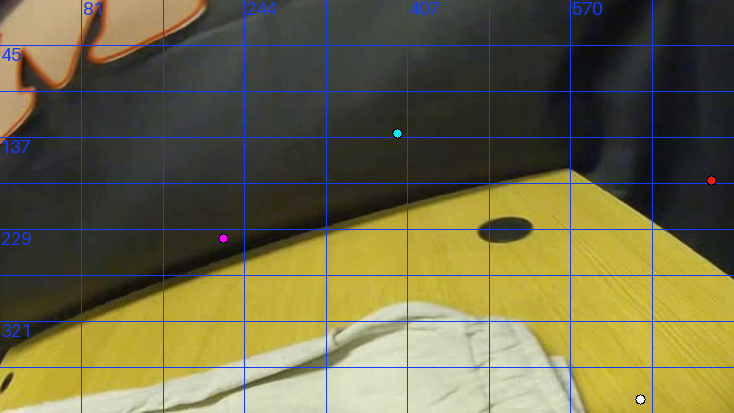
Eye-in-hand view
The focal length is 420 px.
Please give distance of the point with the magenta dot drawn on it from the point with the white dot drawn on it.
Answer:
47.4 centimeters
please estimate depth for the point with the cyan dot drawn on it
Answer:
46.4 centimeters
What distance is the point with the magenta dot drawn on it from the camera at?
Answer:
49.8 centimeters
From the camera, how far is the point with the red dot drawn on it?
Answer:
50.1 centimeters
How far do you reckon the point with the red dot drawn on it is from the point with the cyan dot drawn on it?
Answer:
51.0 centimeters
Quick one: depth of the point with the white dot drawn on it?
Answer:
15.3 centimeters
